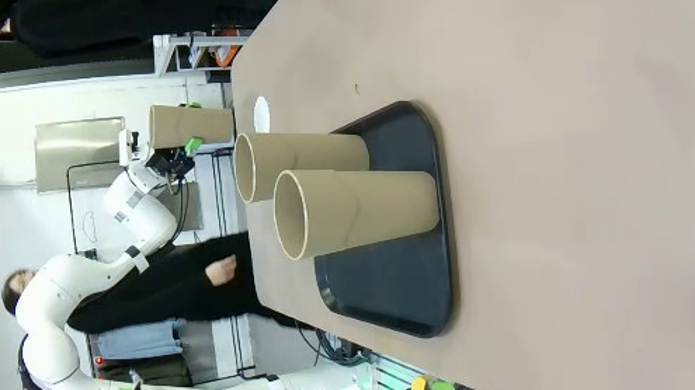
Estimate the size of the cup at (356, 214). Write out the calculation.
Physical span ≈ 17.0 cm
Endpoints: (274, 214), (438, 214)
Span in pixels = 438 − 274 = 164 px
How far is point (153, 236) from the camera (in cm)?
115.2
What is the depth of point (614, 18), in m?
0.273
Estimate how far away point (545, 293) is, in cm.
38.7
